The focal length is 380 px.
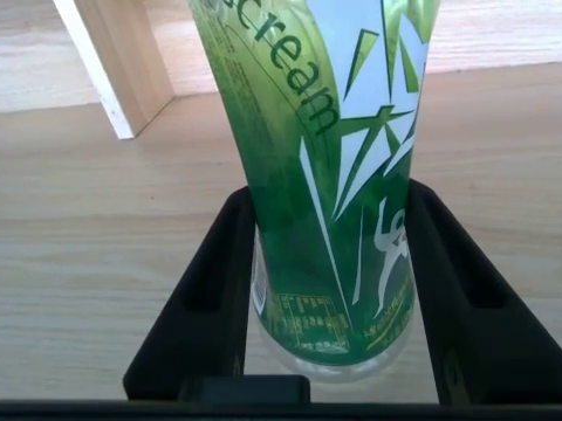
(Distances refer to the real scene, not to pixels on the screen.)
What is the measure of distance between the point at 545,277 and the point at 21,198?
0.396m

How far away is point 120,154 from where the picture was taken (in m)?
0.380

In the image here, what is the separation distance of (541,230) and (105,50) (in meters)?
0.393

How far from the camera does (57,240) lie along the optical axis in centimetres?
28.7

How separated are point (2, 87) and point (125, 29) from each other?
0.767 ft

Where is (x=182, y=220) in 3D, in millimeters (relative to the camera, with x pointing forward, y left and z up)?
(279, 70, -7)

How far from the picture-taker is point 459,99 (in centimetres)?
35.3

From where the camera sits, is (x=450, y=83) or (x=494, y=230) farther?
(x=450, y=83)

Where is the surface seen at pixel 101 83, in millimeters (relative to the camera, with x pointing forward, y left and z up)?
(381, 174, 123)

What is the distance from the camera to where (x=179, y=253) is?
25.3cm

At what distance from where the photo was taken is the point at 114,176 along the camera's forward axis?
0.350m

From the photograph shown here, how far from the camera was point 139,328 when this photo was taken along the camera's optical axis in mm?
211

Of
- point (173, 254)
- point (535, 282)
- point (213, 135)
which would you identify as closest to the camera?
point (535, 282)

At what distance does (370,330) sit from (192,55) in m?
0.419

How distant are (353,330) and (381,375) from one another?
1.36 inches

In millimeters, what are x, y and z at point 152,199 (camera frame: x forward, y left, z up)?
(310, 101, 9)

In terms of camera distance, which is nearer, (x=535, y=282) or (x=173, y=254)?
(x=535, y=282)

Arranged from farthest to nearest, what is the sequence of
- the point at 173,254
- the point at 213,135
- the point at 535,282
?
1. the point at 213,135
2. the point at 173,254
3. the point at 535,282

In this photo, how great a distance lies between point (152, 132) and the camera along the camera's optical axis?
40.1 cm

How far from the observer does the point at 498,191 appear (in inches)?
9.50

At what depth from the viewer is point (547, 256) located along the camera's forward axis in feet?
0.635

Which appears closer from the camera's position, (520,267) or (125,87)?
(520,267)

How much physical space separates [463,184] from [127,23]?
365 mm
